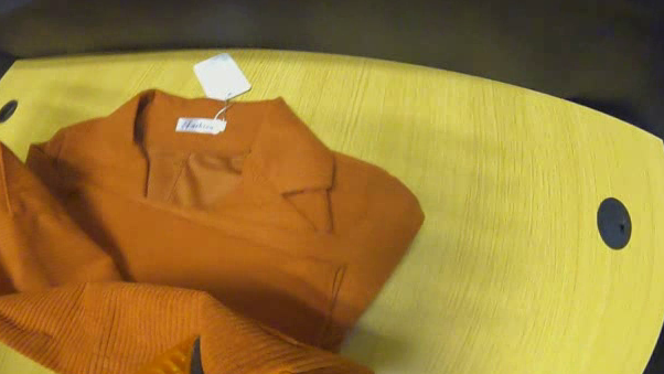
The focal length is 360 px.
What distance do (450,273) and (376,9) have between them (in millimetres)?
261

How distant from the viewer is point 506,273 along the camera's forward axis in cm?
27.0

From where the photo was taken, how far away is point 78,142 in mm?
335

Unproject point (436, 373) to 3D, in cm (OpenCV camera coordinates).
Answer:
(9.4, 15.6, 23.3)

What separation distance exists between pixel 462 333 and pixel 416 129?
211mm

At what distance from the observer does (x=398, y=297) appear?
0.868 feet

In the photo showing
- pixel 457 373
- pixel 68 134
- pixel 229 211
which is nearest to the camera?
pixel 457 373

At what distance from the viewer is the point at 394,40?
0.337 m

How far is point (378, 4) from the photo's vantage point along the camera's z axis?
0.922 ft

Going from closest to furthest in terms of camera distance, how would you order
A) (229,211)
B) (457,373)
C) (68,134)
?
1. (457,373)
2. (229,211)
3. (68,134)

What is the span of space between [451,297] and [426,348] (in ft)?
0.158

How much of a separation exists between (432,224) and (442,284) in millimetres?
56

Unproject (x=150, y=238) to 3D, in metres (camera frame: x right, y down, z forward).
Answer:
(-0.158, 0.053, 0.280)

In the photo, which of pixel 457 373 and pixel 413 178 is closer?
pixel 457 373

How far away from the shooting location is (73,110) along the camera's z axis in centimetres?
37.9

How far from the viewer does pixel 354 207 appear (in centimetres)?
28.1

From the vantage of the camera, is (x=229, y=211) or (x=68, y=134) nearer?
(x=229, y=211)

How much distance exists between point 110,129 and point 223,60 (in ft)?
0.552

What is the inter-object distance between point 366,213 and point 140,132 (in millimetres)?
254

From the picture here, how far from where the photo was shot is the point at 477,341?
24.4 cm

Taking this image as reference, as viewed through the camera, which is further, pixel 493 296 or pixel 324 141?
pixel 324 141

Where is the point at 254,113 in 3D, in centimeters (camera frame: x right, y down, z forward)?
(-7.4, -8.3, 33.6)

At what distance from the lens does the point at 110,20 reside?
0.322 meters
